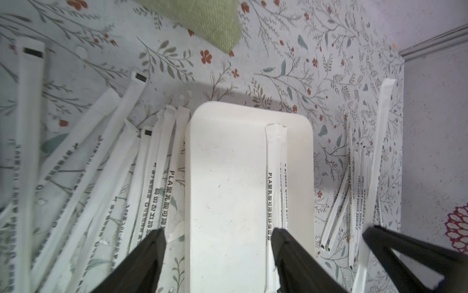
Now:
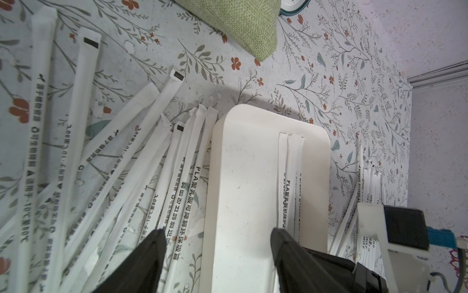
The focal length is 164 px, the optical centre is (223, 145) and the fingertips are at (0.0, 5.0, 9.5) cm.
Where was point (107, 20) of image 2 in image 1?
[51, 25]
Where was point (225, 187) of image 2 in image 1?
[203, 188]
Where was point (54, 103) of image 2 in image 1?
[2, 123]
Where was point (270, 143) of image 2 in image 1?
[251, 136]
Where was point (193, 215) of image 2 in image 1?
[171, 220]
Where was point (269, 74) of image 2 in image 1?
[244, 64]
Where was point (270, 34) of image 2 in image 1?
[230, 23]
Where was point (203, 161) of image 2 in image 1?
[178, 164]
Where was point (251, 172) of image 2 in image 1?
[230, 169]
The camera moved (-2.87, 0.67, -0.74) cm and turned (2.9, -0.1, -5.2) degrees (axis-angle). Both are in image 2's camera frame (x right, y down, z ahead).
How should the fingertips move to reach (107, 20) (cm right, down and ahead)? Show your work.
Match in image 1: (51, 25)
Lens distortion: small
Corrected for the turn = (51, 25) rotated by (-2.9, 0.1, 5.2) degrees = (69, 23)
Parallax in x = 69 − 107 = -38 px
Pixels from centre = 69 − 223 = -154 px
Depth = (focal length × move right − pixels from centre × move ahead) ÷ parallax = (164 × (-2.87) − (-154) × (-0.74)) ÷ (-38) = (-470.68 − 113.96) ÷ (-38) = -584.64 ÷ (-38) = 15.4 cm
Right of the camera ≈ -10.9 cm
Down from the camera ≈ -11.0 cm
From the fingertips = (right, down, depth) − fingertips = (-10.9, -11.0, 15.4) − (0.0, 5.0, 9.5) = (-10.9, -16.0, 5.9) cm
Between the fingers? no
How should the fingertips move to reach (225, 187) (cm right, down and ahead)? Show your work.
Match in image 1: (203, 188)
Lens distortion: small
Corrected for the turn = (203, 188) rotated by (-2.9, 0.1, 5.2) degrees = (199, 195)
Parallax in x = 199 − 225 = -26 px
Pixels from centre = 199 − 223 = -24 px
Depth = (focal length × move right − pixels from centre × move ahead) ÷ parallax = (164 × (-2.87) − (-24) × (-0.74)) ÷ (-26) = (-470.68 − 17.76) ÷ (-26) = -488.44 ÷ (-26) = 18.8 cm
Right of the camera ≈ 0.2 cm
Down from the camera ≈ 4.6 cm
From the fingertips = (right, down, depth) − fingertips = (0.2, 4.6, 18.8) − (0.0, 5.0, 9.5) = (0.2, -0.4, 9.3) cm
Between the fingers? no
